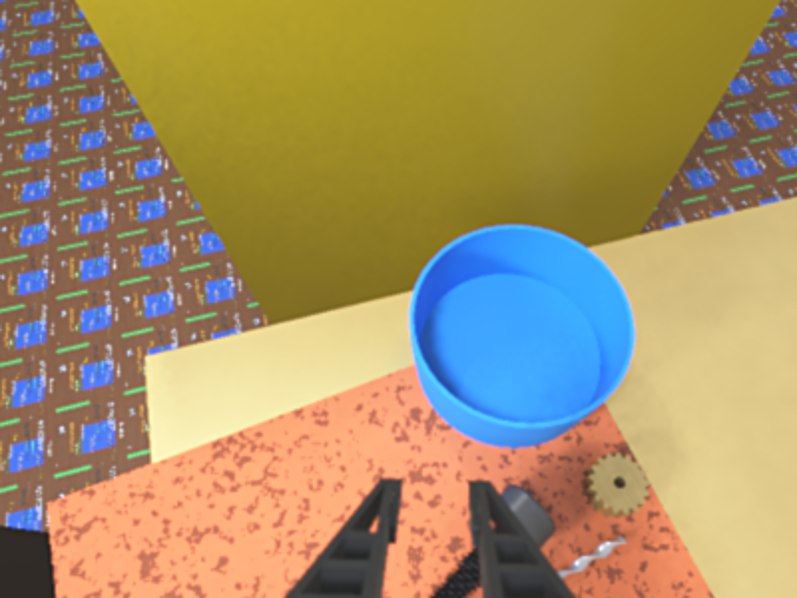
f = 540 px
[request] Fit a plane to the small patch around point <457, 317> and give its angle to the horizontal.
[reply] 0 deg.
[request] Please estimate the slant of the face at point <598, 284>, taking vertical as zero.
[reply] 2 deg.
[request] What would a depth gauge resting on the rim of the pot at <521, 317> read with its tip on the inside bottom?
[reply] 55 millimeters.
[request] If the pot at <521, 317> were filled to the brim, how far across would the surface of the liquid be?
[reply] 133 millimeters.
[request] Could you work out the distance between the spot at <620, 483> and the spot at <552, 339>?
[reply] 106 millimeters.
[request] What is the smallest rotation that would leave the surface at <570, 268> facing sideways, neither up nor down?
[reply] 2 deg.
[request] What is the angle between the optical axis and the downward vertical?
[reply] 28 deg.
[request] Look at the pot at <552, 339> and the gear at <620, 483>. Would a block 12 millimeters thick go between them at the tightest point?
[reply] Yes.
